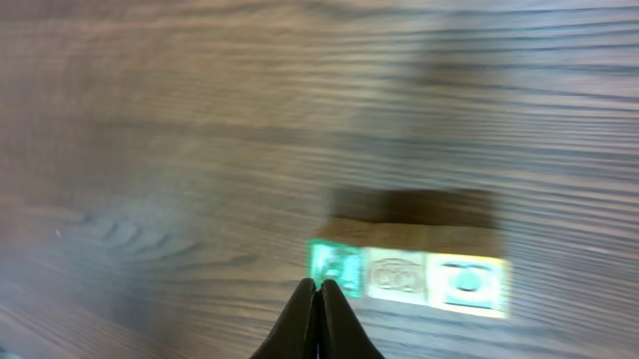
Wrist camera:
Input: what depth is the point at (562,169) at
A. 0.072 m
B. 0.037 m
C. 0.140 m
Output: C. 0.140 m
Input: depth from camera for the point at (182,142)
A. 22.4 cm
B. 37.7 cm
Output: A. 22.4 cm
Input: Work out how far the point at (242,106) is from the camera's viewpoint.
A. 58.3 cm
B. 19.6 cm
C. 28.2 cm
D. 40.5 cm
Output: B. 19.6 cm
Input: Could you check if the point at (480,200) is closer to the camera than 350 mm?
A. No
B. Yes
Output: B. Yes
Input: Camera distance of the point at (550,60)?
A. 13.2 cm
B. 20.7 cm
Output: A. 13.2 cm
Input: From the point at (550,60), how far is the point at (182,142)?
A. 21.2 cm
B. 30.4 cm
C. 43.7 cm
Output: A. 21.2 cm
